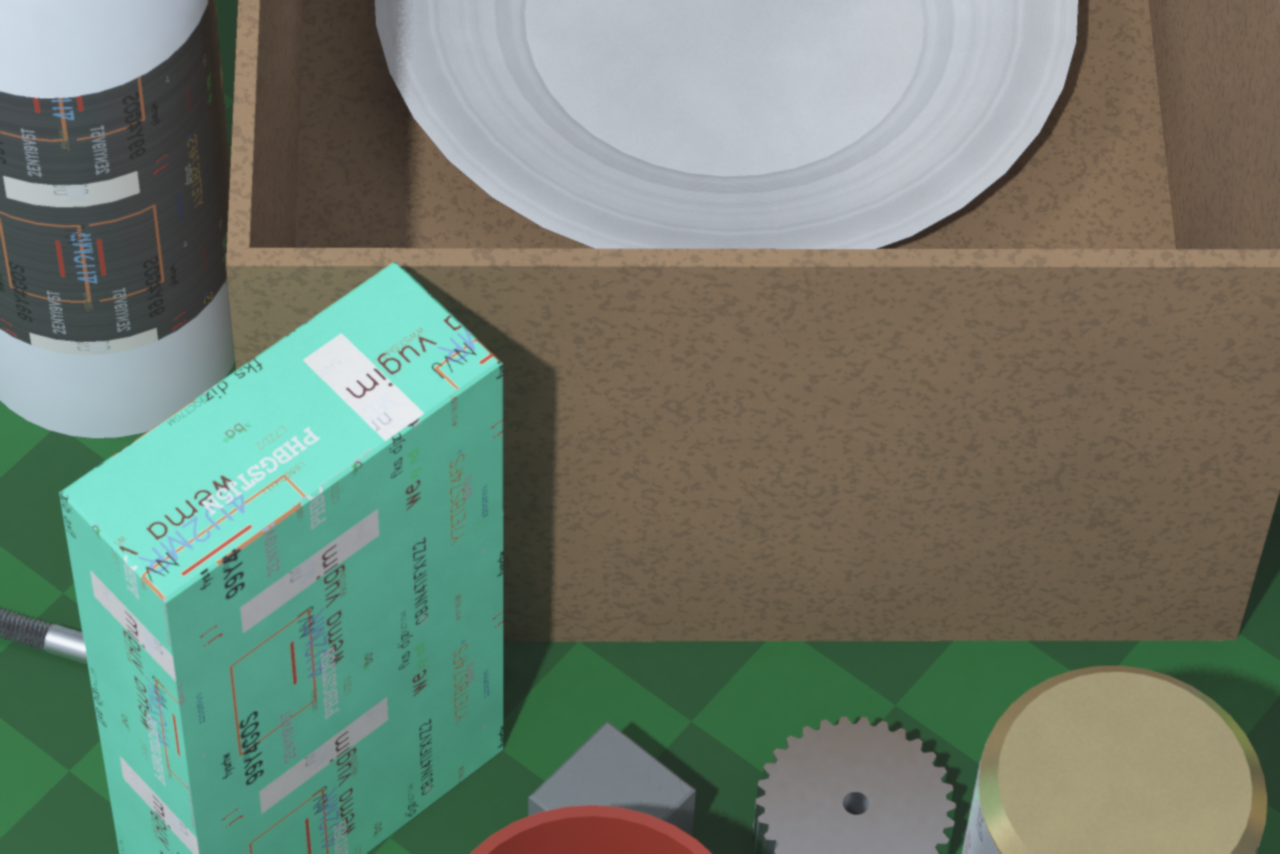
<question>Could you estimate how far the surface at (219,450) is from the camera in meters?</question>
<answer>About 0.912 meters</answer>
<question>How far is the gear at (853,794) from me, looking through this camera in meters?</question>
<answer>About 1.051 meters</answer>
<question>What depth would a depth sensor at the camera report for the box at (301,588) in meters?</question>
<answer>About 0.932 meters</answer>
<question>Distance of the surface at (795,497) from the lens in meters?</question>
<answer>About 1.039 meters</answer>
<question>From the camera, how far is the surface at (1018,815) in meters?</question>
<answer>About 0.932 meters</answer>
<question>I want to know how far the box at (301,588) is from the surface at (418,164). (in meters)</question>
<answer>About 0.271 meters</answer>
<question>What's the range from the camera to the surface at (418,164) in meters?</question>
<answer>About 1.179 meters</answer>
